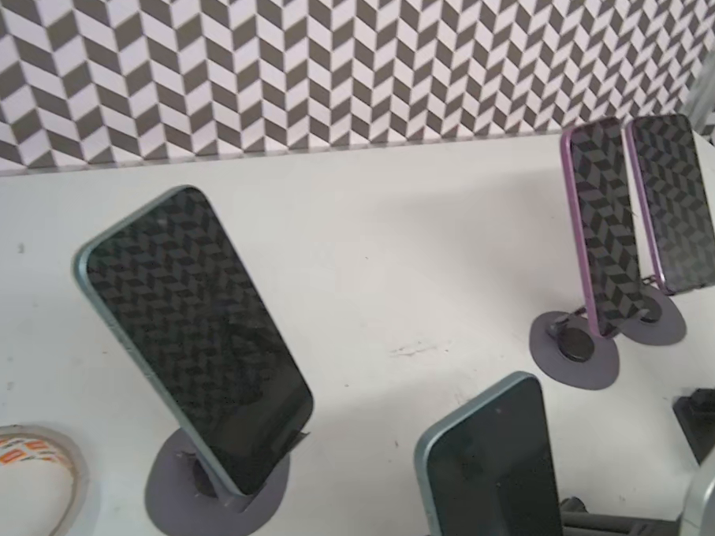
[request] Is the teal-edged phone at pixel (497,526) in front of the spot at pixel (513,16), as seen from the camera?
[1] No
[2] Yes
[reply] [2]
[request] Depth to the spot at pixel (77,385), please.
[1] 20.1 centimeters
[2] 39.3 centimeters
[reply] [2]
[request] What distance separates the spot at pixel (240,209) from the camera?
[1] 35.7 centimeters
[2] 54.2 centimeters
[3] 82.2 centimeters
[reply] [2]
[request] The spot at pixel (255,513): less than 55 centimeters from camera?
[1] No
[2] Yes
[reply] [2]
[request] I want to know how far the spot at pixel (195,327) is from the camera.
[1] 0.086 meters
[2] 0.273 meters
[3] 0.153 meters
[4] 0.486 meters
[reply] [2]
